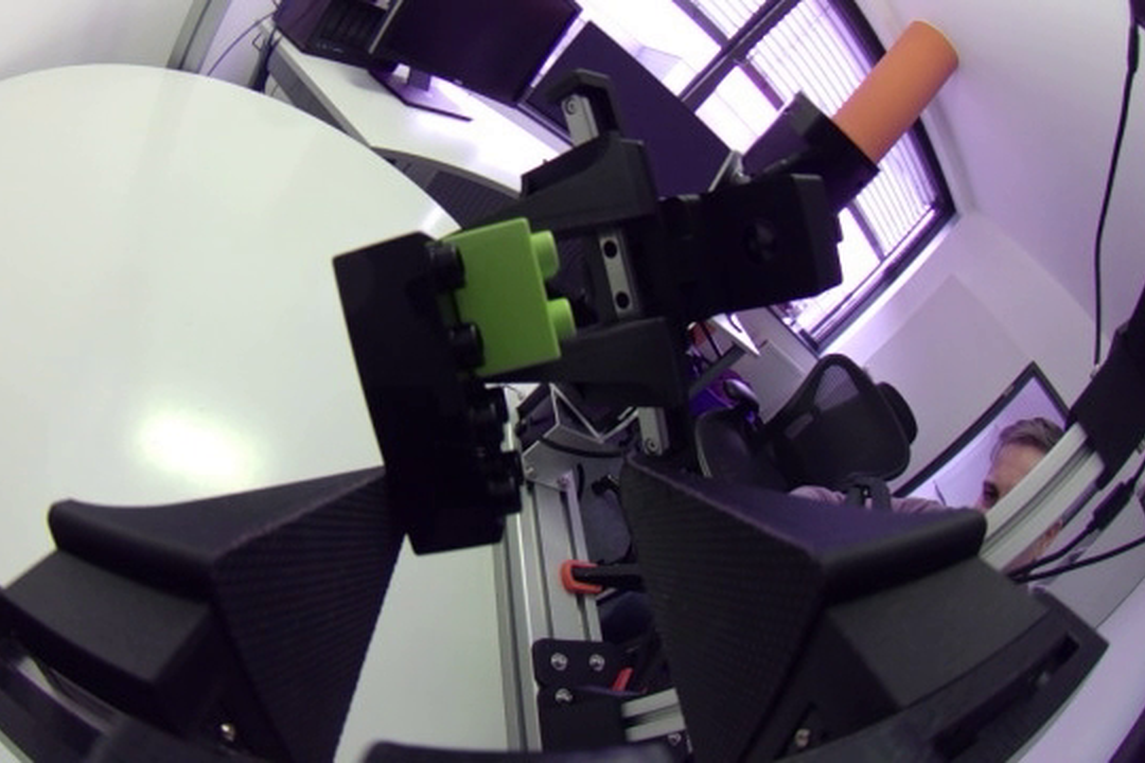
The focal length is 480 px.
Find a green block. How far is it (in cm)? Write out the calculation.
Pixel: (524, 321)
Edges: (493, 226), (527, 366)
Span in pixels = sqrt((527 - 493)^2 + (366 - 226)^2) = 144 px
Actual span ≈ 3.0 cm
Depth = focal length * actual span / span in pixels = 480 * 3.0 / 144 = 10.0 cm
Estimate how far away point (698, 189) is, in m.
1.772
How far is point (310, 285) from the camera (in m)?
0.485
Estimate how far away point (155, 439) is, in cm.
27.0
